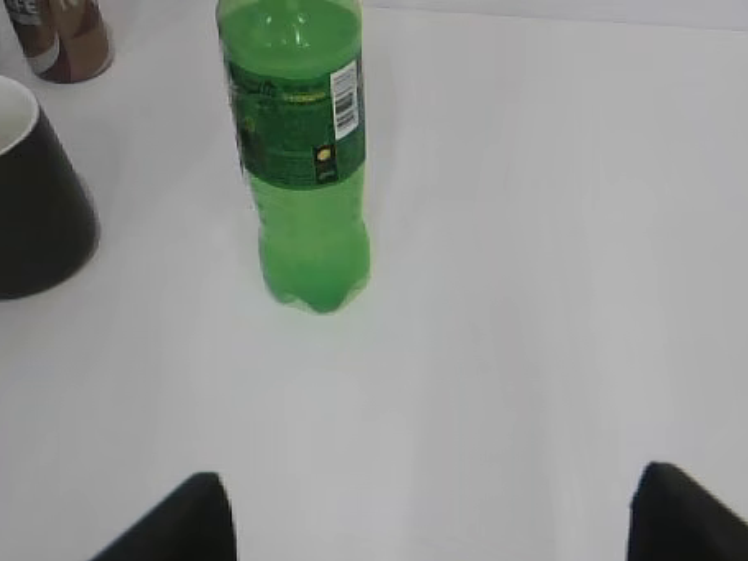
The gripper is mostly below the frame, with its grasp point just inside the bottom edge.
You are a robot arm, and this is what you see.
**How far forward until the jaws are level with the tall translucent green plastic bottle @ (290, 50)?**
24.5 centimeters.

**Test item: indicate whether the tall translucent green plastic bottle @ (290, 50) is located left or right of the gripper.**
Left.

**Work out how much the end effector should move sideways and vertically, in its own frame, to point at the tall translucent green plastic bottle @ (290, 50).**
5.4 centimeters to the left, 5.4 centimeters up.

